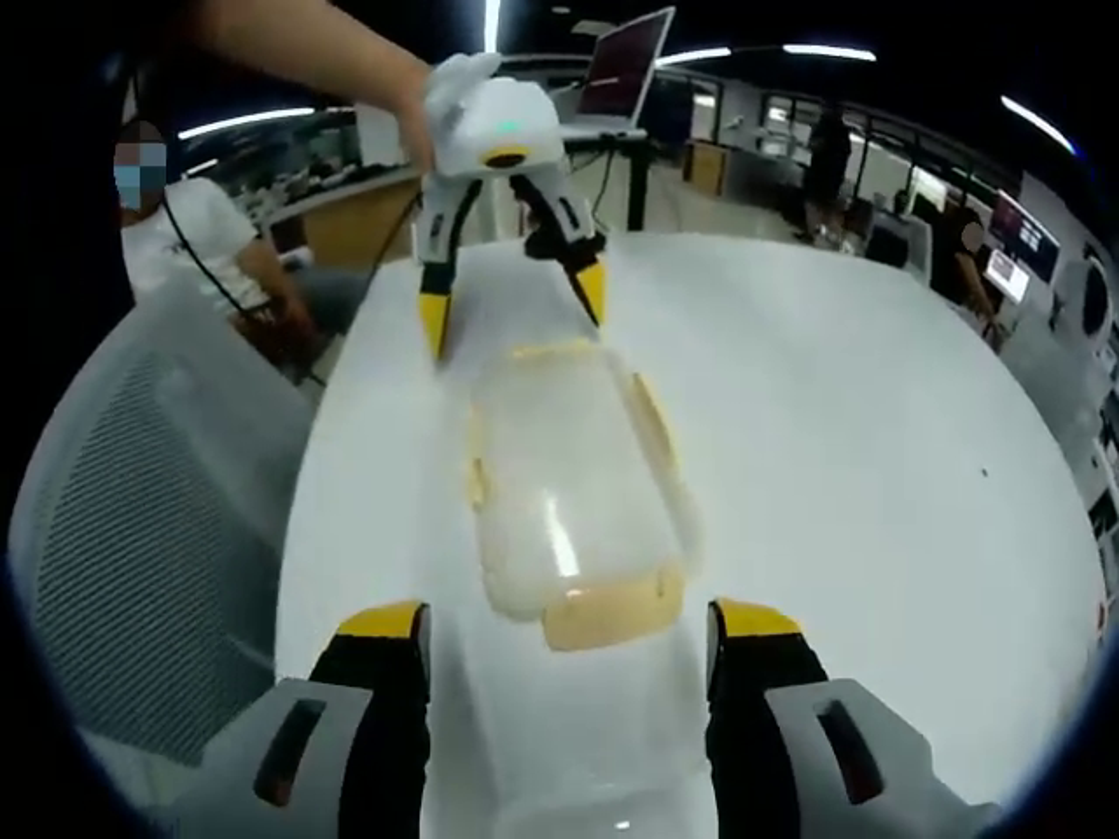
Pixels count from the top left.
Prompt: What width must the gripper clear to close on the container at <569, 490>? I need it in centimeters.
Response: about 11.6 cm

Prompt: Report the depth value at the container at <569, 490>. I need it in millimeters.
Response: about 199 mm

